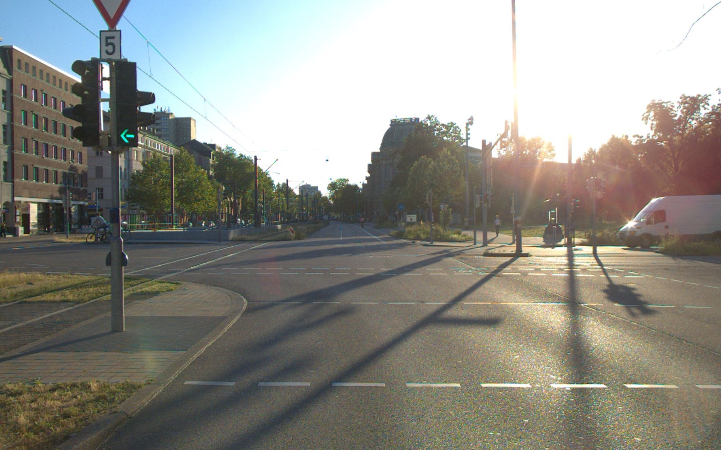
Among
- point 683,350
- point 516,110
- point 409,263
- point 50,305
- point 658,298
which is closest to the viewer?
point 683,350

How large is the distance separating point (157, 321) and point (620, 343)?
21.3ft

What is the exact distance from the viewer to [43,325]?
940cm

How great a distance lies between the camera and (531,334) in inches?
342

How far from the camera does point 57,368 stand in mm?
6576

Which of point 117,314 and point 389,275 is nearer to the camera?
point 117,314

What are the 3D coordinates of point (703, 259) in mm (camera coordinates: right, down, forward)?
(12869, 1226, 23906)

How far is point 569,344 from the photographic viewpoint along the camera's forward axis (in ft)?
26.0

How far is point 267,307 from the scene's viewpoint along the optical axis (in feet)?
36.5

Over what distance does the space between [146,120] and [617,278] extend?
13.5 m

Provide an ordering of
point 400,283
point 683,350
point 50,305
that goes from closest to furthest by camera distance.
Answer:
1. point 683,350
2. point 50,305
3. point 400,283

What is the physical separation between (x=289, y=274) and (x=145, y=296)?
549cm

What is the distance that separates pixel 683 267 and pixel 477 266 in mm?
6718

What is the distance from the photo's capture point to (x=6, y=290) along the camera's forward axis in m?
13.8

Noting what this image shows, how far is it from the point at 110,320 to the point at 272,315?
242cm

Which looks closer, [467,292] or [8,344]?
[8,344]

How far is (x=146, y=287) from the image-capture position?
14.8m

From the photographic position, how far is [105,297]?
1308cm

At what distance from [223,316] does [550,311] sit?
5.49 metres

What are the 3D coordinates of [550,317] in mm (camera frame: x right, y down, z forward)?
(3030, 1405, 10162)

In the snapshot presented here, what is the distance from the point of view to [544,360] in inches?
278

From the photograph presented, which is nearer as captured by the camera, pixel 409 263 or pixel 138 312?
pixel 138 312

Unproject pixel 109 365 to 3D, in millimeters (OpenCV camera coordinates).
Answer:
(-2620, 1400, 6689)
